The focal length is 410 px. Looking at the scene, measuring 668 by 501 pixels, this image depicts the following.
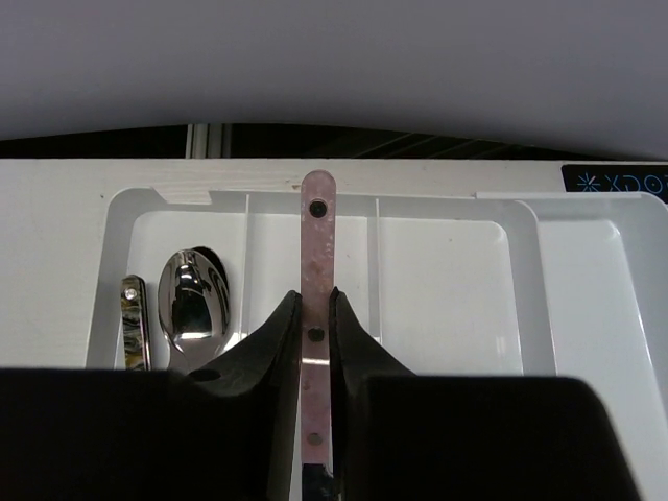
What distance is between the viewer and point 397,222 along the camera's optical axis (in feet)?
0.935

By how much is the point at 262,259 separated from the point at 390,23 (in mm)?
156

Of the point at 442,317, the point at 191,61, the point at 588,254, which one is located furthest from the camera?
the point at 588,254

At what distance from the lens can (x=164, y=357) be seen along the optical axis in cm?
24.4

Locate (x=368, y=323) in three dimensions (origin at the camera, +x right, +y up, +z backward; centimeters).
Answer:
(2.2, -4.3, -26.5)

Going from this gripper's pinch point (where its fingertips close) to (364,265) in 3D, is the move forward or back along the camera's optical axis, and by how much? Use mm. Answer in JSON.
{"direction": "forward", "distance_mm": 126}

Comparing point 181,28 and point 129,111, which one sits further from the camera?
point 129,111

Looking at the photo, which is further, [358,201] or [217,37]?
[358,201]

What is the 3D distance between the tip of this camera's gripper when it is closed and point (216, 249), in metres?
0.140

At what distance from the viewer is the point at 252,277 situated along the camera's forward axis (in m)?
0.265

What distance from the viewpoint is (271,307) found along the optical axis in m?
0.261

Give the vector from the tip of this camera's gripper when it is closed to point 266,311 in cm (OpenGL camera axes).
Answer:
(-3.7, -1.8, -11.1)

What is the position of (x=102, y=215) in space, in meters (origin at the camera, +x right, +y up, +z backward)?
(-0.153, 0.027, -0.268)

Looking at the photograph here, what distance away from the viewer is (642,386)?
0.274m

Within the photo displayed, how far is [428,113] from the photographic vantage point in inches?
11.56

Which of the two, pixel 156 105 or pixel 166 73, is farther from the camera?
pixel 156 105

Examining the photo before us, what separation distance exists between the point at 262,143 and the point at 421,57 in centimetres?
13.0

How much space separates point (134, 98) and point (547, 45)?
252mm

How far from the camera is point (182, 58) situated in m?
0.235

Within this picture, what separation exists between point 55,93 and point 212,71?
0.100m

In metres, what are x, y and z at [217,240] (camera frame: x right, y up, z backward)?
(-0.077, 0.011, -0.269)

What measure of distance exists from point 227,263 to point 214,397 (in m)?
0.231

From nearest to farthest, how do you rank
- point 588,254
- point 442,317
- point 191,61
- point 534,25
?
point 534,25 < point 191,61 < point 442,317 < point 588,254

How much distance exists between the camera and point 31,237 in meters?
0.260

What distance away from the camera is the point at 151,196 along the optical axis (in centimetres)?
25.4

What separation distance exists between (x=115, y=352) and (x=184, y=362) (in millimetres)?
45

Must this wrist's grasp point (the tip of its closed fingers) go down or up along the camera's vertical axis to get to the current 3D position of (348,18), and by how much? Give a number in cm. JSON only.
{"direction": "up", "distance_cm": 13.9}
